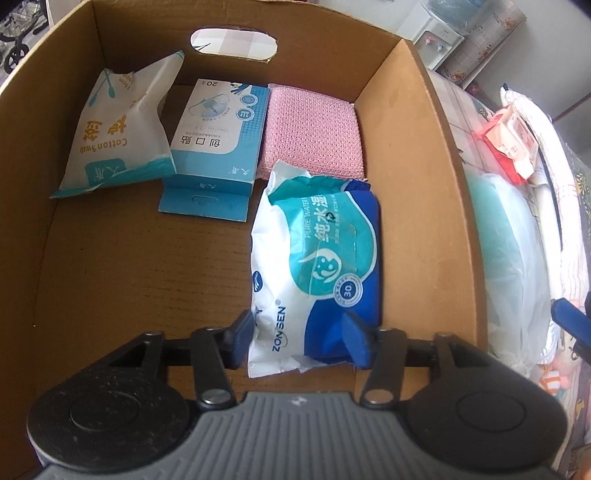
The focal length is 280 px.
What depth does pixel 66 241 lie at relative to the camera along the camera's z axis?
153 millimetres

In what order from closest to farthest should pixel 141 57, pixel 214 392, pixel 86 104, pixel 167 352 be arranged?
pixel 214 392
pixel 167 352
pixel 86 104
pixel 141 57

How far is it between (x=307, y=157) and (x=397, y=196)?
0.237 ft

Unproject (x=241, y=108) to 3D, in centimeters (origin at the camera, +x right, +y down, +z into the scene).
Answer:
(-4.8, -11.7, 20.0)

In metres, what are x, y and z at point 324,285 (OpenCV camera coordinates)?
(0.014, 0.019, 0.154)

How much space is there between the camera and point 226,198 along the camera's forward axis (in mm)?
195

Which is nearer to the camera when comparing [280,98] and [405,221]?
[405,221]

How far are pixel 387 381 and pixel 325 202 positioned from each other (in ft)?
0.404

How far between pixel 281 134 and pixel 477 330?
0.183 metres

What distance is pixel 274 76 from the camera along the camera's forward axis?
0.220 m

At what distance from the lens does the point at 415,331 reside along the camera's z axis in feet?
0.476

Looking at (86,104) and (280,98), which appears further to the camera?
(280,98)

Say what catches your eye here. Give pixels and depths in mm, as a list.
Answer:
- cotton-swab bag (118, 129): 144 mm
- cardboard box (424, 184): 150 mm
- blue plaster carton (218, 136): 187 mm

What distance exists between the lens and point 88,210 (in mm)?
166

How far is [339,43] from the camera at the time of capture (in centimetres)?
18.2

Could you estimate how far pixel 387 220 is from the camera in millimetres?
185

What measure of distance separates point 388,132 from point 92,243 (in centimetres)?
23.9

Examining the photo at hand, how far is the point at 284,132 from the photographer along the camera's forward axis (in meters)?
0.197
